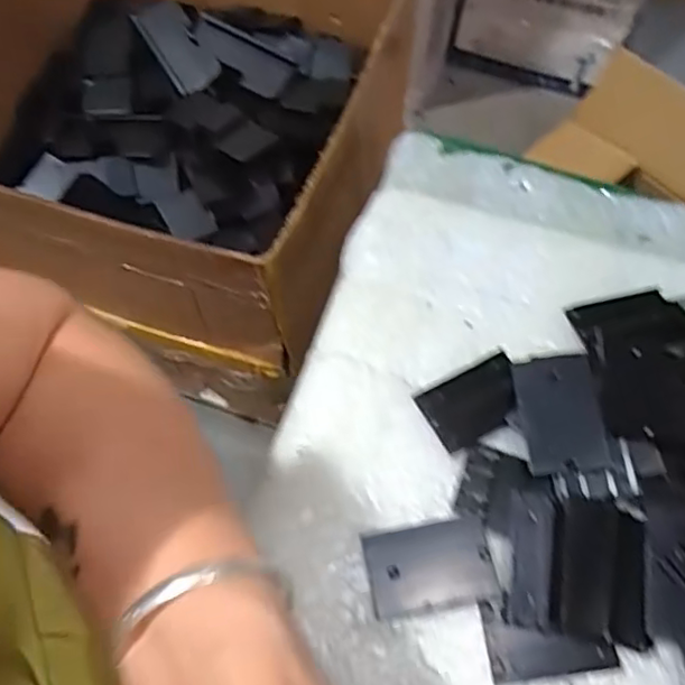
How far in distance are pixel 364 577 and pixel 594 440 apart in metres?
0.121

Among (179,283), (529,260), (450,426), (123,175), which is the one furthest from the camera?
(123,175)

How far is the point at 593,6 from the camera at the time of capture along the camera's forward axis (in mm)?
1263

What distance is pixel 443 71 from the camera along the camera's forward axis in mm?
1499

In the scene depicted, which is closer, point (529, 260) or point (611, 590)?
point (611, 590)

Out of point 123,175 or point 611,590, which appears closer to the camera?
point 611,590

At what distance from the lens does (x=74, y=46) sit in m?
1.025

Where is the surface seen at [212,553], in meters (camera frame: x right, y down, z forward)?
(-0.040, 0.065, 0.212)

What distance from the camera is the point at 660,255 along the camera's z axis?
0.378 metres

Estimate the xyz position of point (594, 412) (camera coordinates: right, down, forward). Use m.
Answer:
(0.117, 0.032, 0.314)

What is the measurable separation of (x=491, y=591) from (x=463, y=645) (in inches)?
1.00

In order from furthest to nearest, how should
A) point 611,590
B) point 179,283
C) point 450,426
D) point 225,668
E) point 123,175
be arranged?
1. point 123,175
2. point 179,283
3. point 450,426
4. point 611,590
5. point 225,668

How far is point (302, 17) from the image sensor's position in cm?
104.6

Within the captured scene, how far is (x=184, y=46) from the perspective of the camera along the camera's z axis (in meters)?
1.025

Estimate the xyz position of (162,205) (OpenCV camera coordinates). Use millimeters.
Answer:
(-260, -197, 969)

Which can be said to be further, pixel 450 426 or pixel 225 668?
pixel 450 426

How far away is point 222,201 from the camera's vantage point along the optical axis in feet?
3.144

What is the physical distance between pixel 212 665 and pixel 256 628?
14 millimetres

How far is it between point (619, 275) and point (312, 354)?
0.174 m

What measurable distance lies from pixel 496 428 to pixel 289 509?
0.107m

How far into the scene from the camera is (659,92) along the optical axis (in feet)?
3.602

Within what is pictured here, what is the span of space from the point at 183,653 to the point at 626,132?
1.175 metres

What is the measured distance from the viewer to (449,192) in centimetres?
40.4
